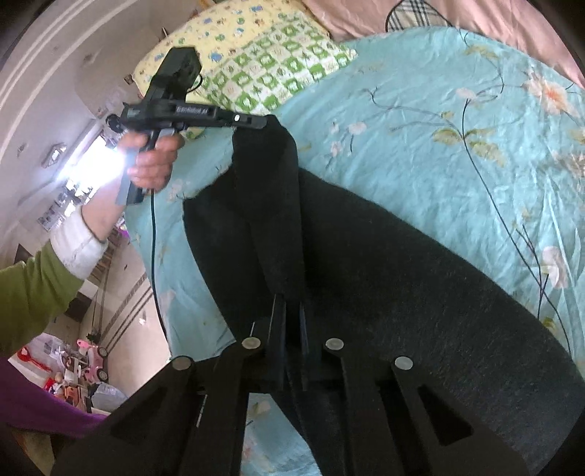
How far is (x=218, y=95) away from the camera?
1.420 feet

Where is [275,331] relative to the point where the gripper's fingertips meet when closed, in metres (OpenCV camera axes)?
(-0.007, 0.001, -0.040)

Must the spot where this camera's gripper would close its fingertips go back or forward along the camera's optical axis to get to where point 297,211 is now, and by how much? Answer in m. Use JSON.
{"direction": "forward", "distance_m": 0.052}

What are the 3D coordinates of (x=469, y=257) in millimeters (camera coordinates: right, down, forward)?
(124, 11, 120)

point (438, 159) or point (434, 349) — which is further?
point (438, 159)

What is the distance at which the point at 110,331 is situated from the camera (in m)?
1.90

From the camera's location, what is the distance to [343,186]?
21.3 cm

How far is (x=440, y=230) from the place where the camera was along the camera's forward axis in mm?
141

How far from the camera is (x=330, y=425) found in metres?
0.09

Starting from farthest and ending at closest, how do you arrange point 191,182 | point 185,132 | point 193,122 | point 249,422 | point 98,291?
1. point 98,291
2. point 185,132
3. point 191,182
4. point 193,122
5. point 249,422

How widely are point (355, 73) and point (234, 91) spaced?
26.4 centimetres

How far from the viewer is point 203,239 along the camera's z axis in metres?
0.24

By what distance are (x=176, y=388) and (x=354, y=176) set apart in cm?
21.8

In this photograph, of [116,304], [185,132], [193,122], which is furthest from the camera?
[116,304]

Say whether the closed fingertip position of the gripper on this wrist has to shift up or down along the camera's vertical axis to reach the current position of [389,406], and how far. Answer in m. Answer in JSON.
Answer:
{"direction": "down", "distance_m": 0.019}

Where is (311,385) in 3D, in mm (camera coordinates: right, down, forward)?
(7, 49, 65)

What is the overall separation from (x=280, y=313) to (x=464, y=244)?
134 mm

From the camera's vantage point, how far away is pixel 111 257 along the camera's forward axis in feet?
9.93

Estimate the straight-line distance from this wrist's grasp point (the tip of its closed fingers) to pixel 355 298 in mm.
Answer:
41

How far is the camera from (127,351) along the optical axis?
4.931 feet

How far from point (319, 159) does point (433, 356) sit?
0.23 m

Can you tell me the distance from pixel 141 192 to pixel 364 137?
0.29 m

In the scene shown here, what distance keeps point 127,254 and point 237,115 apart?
3423mm

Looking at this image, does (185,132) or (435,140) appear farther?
(185,132)

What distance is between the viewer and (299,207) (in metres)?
0.19

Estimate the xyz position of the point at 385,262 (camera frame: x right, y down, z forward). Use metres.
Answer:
(0.061, 0.013, 0.136)

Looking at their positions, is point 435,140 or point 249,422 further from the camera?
point 435,140
